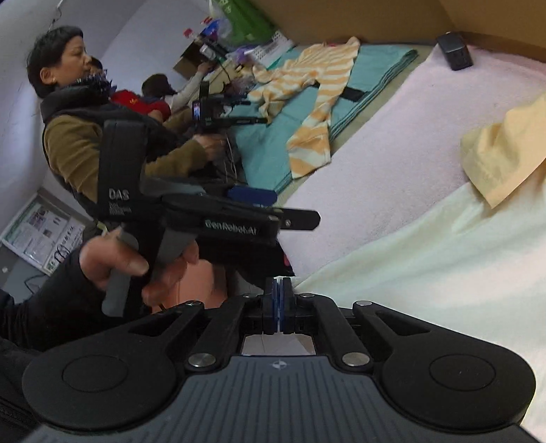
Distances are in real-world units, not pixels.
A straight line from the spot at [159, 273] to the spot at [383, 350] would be 18 centimeters long.
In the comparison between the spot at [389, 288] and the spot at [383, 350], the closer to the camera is the spot at [383, 350].
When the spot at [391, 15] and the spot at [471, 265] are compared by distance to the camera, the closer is the spot at [471, 265].
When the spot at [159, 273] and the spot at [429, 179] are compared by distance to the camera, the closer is the spot at [159, 273].
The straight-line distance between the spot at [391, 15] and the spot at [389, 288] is 46 centimeters.
